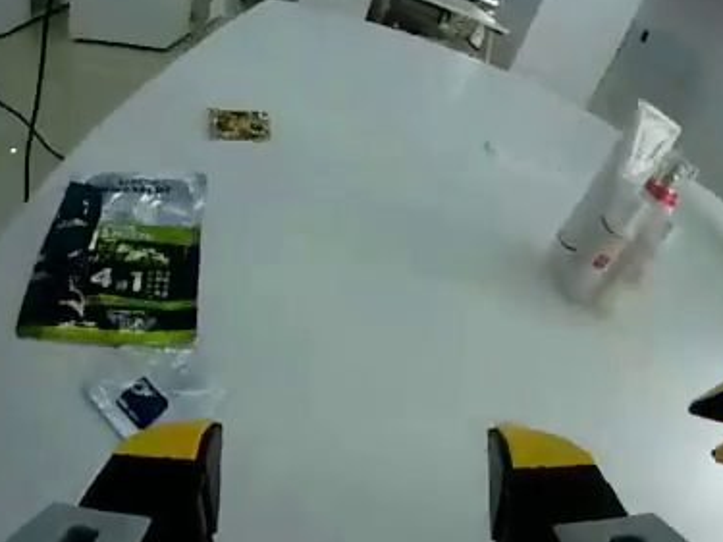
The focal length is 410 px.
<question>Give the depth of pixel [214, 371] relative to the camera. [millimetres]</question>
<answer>about 210 mm</answer>
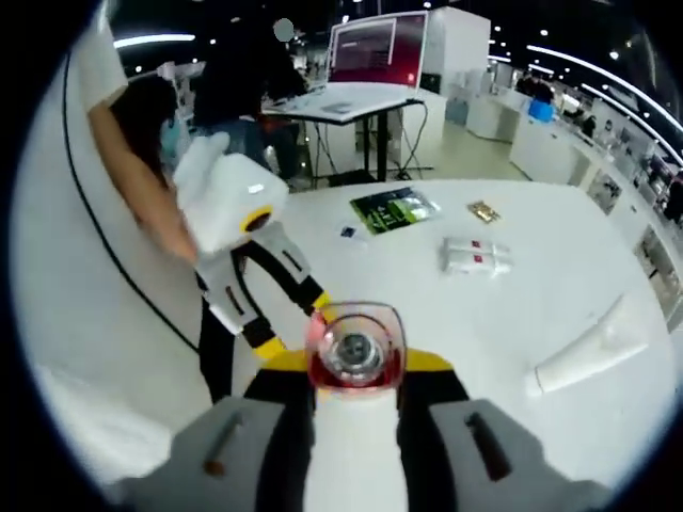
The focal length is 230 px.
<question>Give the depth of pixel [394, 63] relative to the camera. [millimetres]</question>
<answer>about 411 mm</answer>
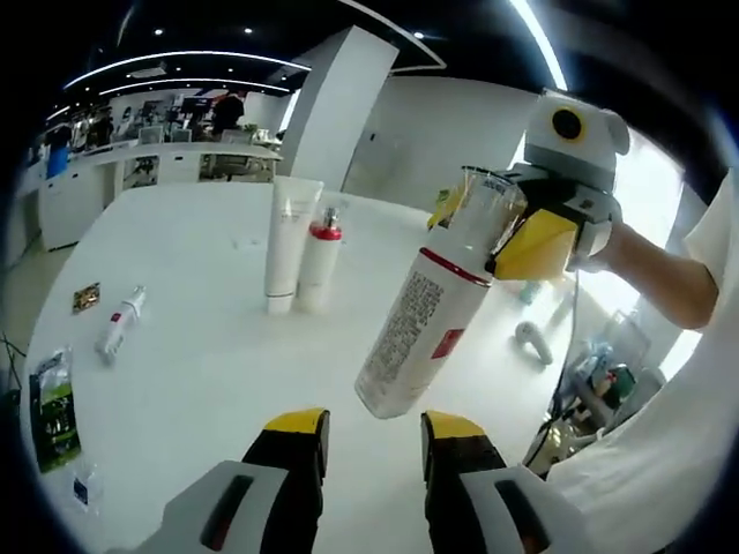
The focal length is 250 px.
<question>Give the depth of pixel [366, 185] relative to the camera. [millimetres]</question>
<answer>about 3077 mm</answer>
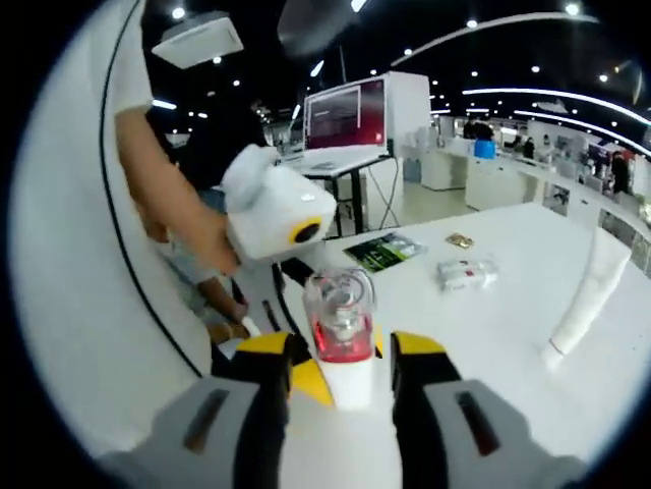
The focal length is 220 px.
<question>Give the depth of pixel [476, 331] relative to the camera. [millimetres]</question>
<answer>about 236 mm</answer>
